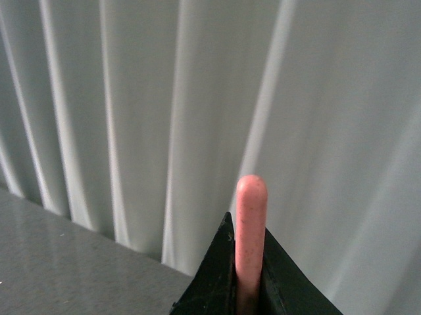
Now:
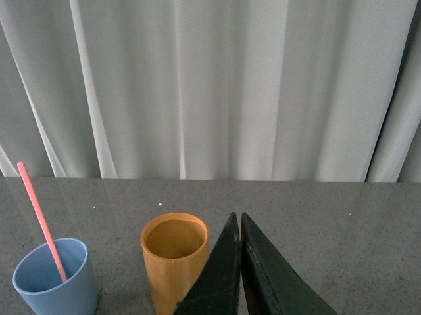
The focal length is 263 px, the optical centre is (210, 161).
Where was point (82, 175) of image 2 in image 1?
[190, 272]
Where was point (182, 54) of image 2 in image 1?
[382, 208]
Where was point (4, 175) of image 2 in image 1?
[117, 241]
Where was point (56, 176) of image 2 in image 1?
[164, 262]
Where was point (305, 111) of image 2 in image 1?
out of view
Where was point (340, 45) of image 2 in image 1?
out of view
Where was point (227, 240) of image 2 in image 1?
on the gripper
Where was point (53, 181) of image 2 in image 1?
[160, 271]
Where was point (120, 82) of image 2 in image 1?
[277, 206]
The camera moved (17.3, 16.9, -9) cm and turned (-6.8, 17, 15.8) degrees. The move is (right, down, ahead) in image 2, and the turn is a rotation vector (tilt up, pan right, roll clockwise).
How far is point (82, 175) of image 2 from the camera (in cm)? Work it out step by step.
Match in image 1: (190, 272)
Lens distortion: small
Without the rotation = (190, 272) rotated by (6.8, -17, -15.8) degrees = (139, 254)
Disparity in y = 254 - 175 = 79 px
Pixels from centre = 254 - 161 = 93 px
Depth = (focal length * move down - pixels from centre * move ahead) / disparity = (263 * 16.9 - 93 * (-9)) / 79 = (4444.7 - (-837)) / 79 = 5281.7 / 79 = 66.9 cm
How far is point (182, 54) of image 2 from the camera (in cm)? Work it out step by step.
Match in image 1: (382, 208)
Lens distortion: small
Without the rotation = (382, 208) rotated by (6.8, -17, -15.8) degrees = (288, 140)
Disparity in x = 288 - 182 = 106 px
Pixels from centre = 288 - 210 = 78 px
Depth = (focal length * move right - pixels from centre * move ahead) / disparity = (263 * 17.3 - 78 * (-9)) / 106 = (4549.9 - (-702)) / 106 = 5251.9 / 106 = 49.5 cm
